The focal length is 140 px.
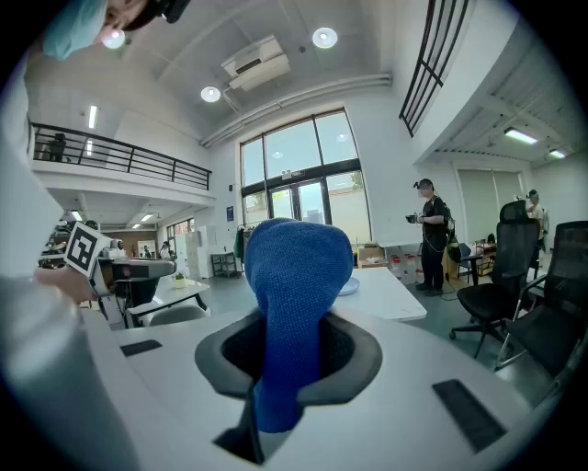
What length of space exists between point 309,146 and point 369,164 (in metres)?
1.680

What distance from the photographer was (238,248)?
357.5 centimetres

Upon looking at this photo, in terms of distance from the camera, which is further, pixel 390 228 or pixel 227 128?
pixel 227 128

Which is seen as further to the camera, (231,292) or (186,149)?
(186,149)

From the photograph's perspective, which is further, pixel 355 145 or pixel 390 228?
pixel 355 145

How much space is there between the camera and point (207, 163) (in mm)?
4263

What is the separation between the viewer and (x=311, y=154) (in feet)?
11.144

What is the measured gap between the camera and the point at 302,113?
3239mm

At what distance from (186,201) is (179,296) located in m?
3.833

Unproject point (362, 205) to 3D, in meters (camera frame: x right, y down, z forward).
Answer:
(1.654, -0.638, 2.996)

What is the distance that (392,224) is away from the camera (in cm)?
248.6

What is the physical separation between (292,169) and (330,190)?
1.193 metres

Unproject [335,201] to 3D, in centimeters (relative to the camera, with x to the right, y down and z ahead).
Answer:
(107.8, -77.7, 323.8)

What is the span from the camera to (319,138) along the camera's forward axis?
331.4 centimetres

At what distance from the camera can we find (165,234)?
5.740 metres

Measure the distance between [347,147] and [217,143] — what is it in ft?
14.766

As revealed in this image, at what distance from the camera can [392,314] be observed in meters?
0.411
